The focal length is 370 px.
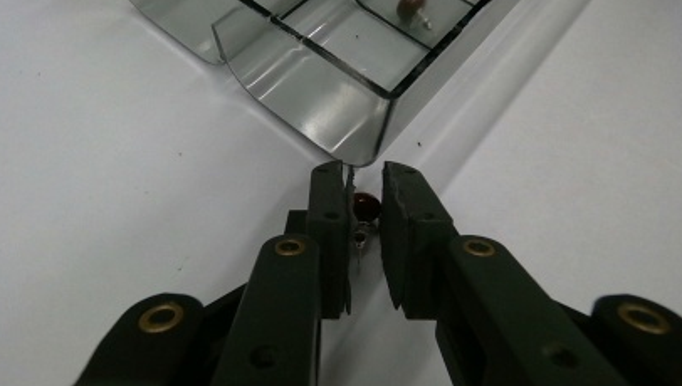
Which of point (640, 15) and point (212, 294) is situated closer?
point (212, 294)

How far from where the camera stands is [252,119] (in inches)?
4.94

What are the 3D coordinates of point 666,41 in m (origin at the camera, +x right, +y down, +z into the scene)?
(0.137, -0.064, 0.153)

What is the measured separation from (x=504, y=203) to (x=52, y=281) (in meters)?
0.138

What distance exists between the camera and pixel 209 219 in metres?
0.111

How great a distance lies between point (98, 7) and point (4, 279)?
0.105 m

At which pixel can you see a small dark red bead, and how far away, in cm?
(365, 205), 9.9 cm

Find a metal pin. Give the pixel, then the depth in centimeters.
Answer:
[414,7], 13.0 centimeters

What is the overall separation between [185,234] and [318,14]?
0.321ft

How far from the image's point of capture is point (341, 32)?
0.142 m

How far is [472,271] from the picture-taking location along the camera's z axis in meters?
0.064

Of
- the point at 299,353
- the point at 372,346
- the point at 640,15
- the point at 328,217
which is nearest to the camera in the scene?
the point at 299,353

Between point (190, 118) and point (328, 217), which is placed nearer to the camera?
point (328, 217)

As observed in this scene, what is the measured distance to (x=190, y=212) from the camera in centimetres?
11.2

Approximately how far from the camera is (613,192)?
0.124 m

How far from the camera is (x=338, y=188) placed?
87 millimetres

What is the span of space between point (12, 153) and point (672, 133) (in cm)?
22.9

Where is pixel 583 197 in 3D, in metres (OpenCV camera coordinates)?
(0.082, 0.001, 0.123)

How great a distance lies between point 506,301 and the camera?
0.186 ft
